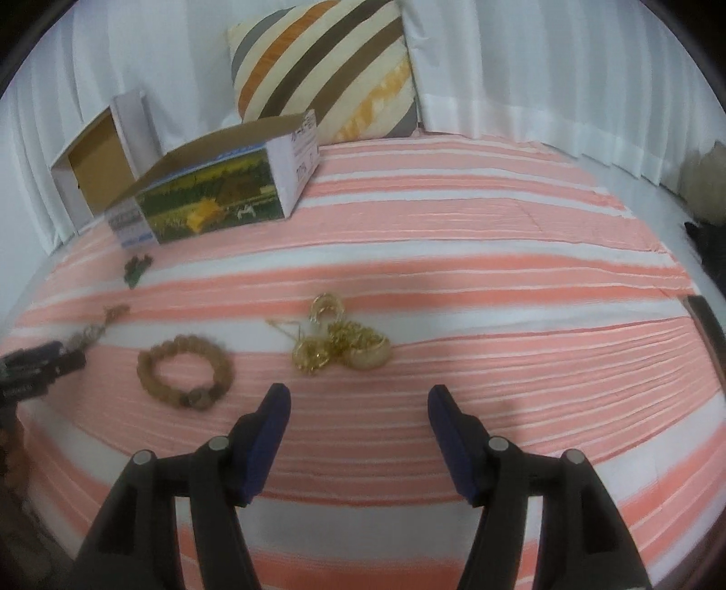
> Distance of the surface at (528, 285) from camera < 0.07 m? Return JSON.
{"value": false}
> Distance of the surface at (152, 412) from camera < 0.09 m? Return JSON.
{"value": false}
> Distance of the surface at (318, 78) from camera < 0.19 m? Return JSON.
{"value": false}
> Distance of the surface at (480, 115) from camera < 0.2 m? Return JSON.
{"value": false}
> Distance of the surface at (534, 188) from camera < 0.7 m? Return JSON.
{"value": true}
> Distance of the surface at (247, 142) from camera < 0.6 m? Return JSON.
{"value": true}
